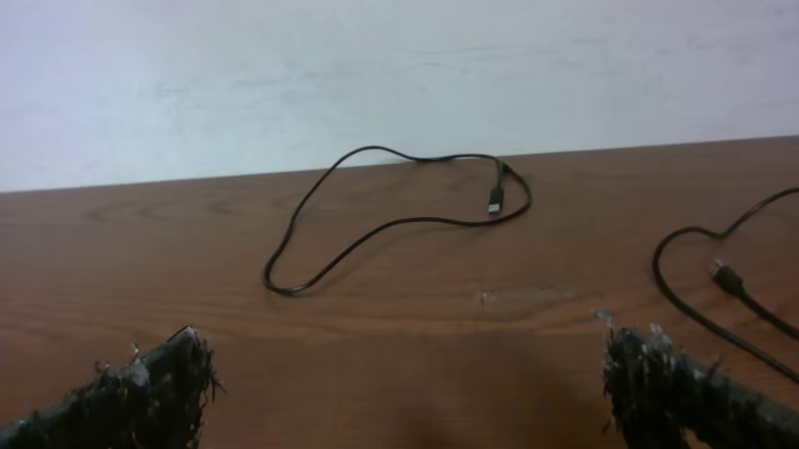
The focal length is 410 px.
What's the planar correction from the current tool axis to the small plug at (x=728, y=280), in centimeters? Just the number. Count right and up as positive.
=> 27.0, -10.7
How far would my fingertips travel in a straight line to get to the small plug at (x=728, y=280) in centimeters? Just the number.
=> 35.7
